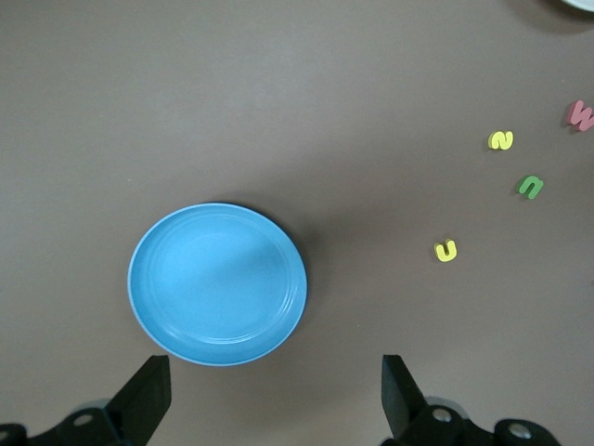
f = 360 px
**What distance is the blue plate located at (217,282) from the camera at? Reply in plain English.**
From the lens, the blue plate located at (217,282) is about 418mm away.

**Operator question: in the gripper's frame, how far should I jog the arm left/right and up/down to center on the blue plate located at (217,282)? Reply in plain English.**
The sideways and vertical offset from the gripper's axis to the blue plate located at (217,282) is 86mm left and 25mm down.

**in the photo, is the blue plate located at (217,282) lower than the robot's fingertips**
No.

